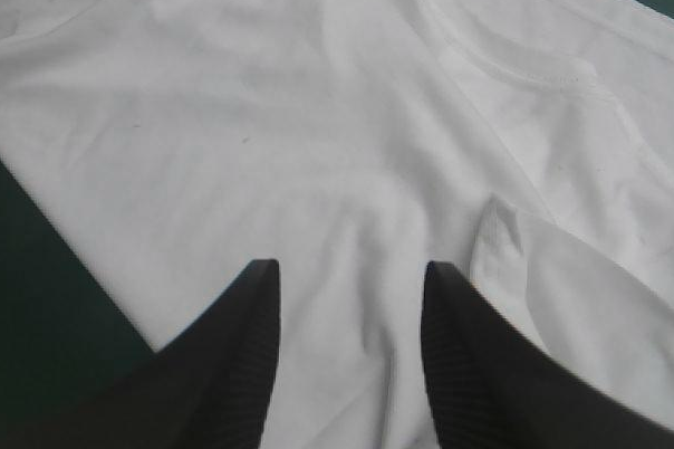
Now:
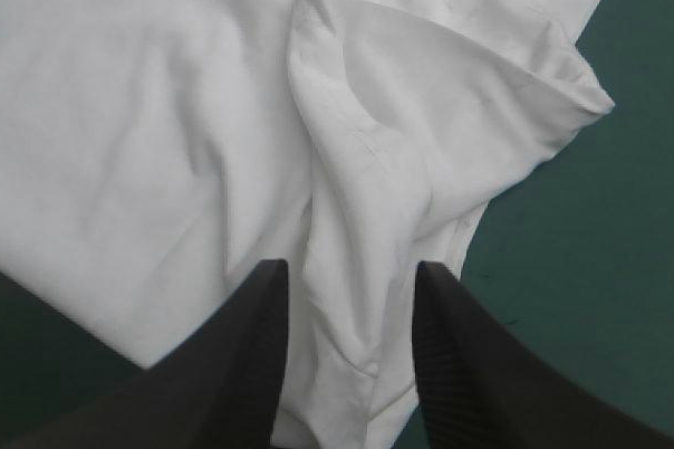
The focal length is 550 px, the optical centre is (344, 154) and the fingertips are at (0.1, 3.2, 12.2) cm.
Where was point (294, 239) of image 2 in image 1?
out of view
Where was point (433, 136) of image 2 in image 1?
[609, 387]
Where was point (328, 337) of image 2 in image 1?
out of view
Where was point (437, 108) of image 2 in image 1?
[618, 359]
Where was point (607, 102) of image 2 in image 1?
out of view
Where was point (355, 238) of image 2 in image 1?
out of view
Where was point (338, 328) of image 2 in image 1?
out of view
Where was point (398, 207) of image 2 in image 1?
out of view
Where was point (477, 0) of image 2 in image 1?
[673, 240]
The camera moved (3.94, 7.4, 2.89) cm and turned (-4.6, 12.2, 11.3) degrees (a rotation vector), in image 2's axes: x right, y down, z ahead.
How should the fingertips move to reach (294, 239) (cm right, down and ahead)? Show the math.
Match in image 1: out of view, so can't triangulate
Depth by eye ≈ 24.1 cm
Right of the camera = (x − centre x) × depth ÷ focal length = (294 − 344) × 24.1 ÷ 550 = -2.2 cm
Down from the camera = (y − centre y) × depth ÷ focal length = (239 − 154) × 24.1 ÷ 550 = 3.7 cm
Offset = (right, down, depth) − fingertips = (-2.2, 3.7, 24.1) − (0.1, 3.2, 12.2) = (-2.3, 0.5, 11.9) cm
If I closed now, would that point be between the fingertips? no
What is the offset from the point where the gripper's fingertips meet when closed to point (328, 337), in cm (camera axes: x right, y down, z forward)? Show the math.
Match in image 1: out of view, so can't triangulate
Depth by eye ≈ 20.6 cm
Right of the camera = (x − centre x) × depth ÷ focal length = (328 − 344) × 20.6 ÷ 550 = -0.6 cm
Down from the camera = (y − centre y) × depth ÷ focal length = (337 − 154) × 20.6 ÷ 550 = 6.9 cm
Offset = (right, down, depth) − fingertips = (-0.6, 6.9, 20.6) − (0.1, 3.2, 12.2) = (-0.7, 3.7, 8.4) cm
If I closed now, would that point be between the fingertips? no
